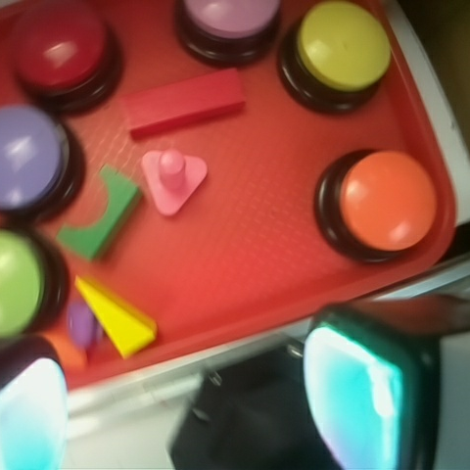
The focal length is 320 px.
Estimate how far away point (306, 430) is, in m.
0.188
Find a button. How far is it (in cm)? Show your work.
Pixel: (387, 191)
Endpoints: (388, 151), (388, 250)
Apparent size = 250 − 151 = 99 px
True size ≈ 7.2 cm
Depth = focal length × true size ÷ apparent size = 320 × 7.2 ÷ 99 = 23.3 cm
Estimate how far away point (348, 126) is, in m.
0.257
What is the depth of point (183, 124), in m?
0.250
